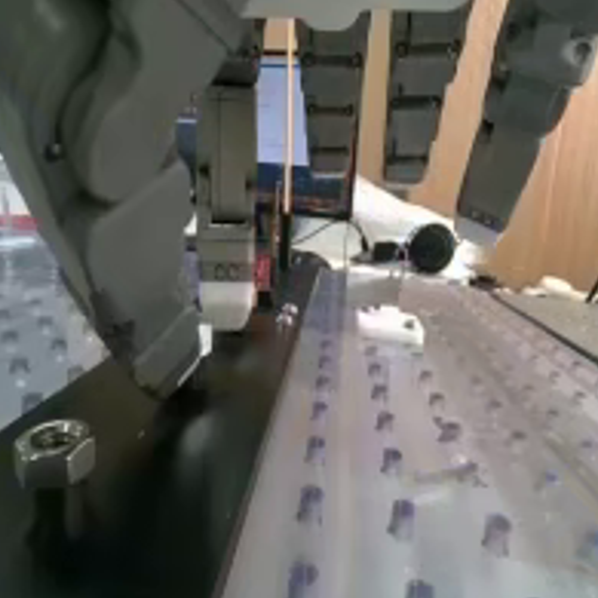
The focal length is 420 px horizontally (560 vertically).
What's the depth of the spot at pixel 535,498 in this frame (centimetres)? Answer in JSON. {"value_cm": 11.5}
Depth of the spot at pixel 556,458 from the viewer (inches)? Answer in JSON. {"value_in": 5.4}
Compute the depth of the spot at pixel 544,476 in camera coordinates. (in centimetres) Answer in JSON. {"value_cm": 12.6}
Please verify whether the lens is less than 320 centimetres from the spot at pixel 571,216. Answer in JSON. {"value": true}
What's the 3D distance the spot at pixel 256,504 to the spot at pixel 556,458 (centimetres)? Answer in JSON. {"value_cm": 10.1}
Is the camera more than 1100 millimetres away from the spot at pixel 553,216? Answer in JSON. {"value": true}
